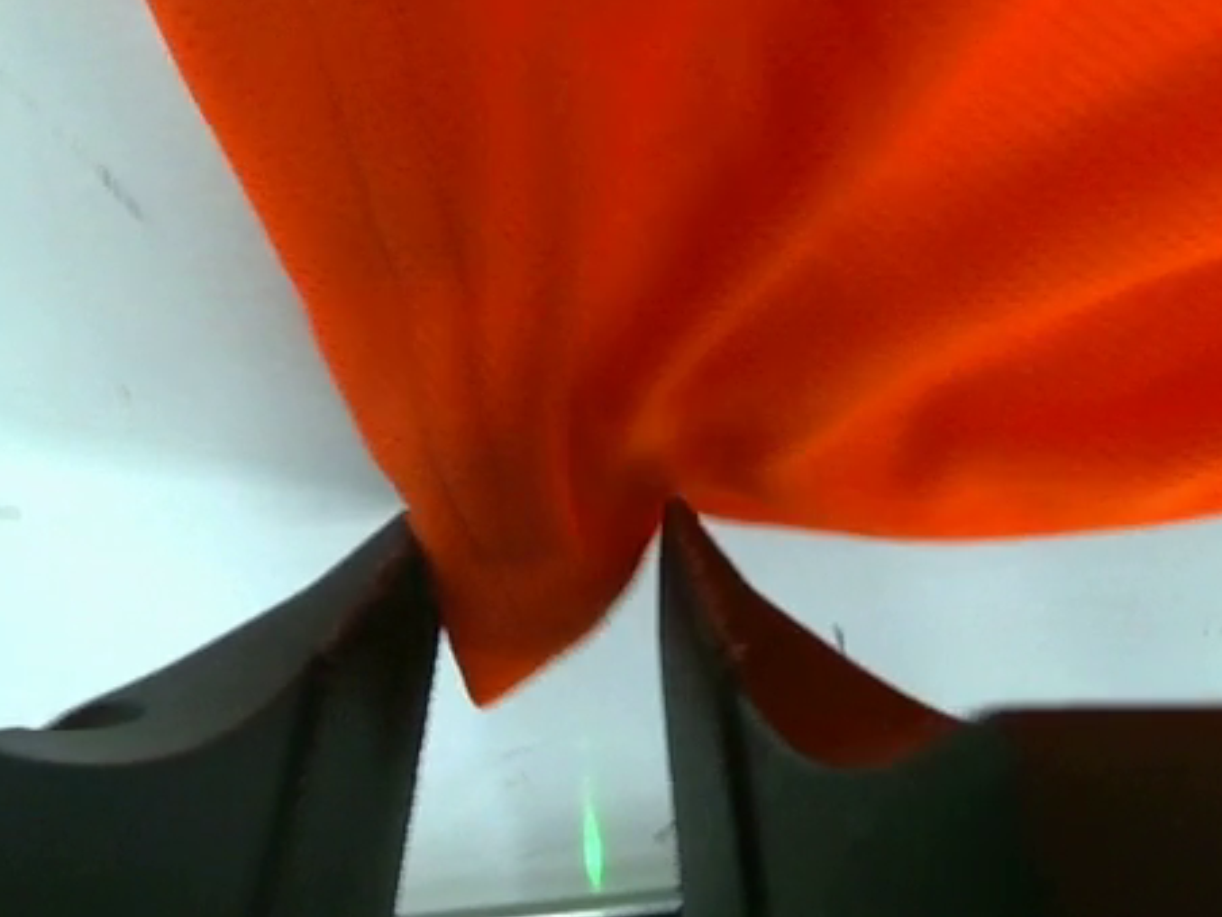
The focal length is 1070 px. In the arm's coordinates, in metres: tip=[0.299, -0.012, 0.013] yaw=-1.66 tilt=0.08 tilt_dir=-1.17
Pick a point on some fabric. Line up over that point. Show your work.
Fabric: pixel (863, 133)
Going straight down, the gripper lands at: (546, 512)
Error right in the image ≈ 0.032 m
Error up in the image ≈ 0.064 m
Image right, in the arm's axes = (cos(yaw), sin(yaw)) = (cos(-1.66), sin(-1.66)) = (-0.089, -0.996)
Image up, in the arm's axes = (-sin(yaw), cos(yaw)) = (0.996, -0.089)
Move = error right · image right + error up · image up = 0.032 · (-0.089, -0.996) + 0.064 · (0.996, -0.089) = (0.061, -0.038) m
Goal = tip + move = (0.299, -0.012) + (0.061, -0.038) = (0.360, -0.050) m
Length of the move = √(0.061² + (-0.038)²) = 0.072 m
Already lined up (within 0.02 m)? 0.072 ≥ 0.02, so no
